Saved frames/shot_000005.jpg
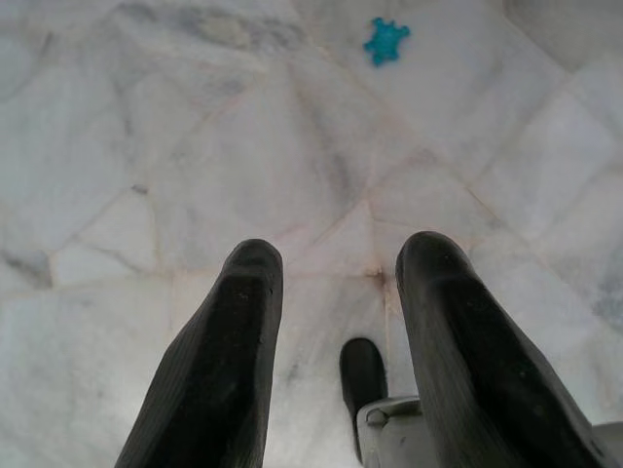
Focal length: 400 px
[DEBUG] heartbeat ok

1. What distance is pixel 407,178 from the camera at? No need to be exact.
27 inches
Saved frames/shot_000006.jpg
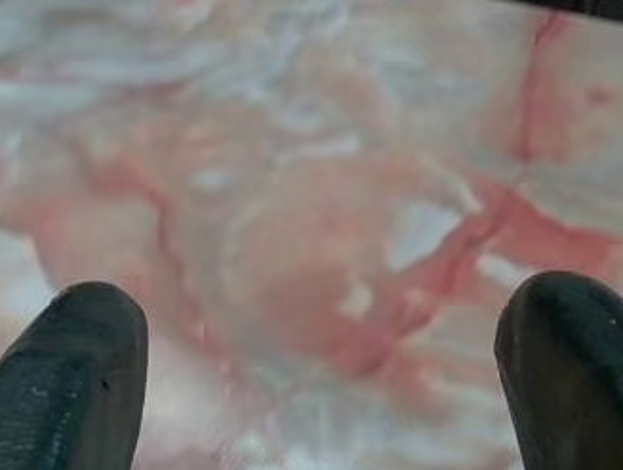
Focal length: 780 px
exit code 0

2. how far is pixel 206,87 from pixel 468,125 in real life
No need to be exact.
4 inches
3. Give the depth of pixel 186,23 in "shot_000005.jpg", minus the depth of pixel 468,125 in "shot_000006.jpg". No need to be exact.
20 inches
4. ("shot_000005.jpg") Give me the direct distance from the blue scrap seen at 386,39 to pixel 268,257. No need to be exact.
30 inches
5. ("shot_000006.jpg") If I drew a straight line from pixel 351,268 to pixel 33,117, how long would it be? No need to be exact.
6 inches
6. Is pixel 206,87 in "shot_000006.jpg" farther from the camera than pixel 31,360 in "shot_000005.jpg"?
nope
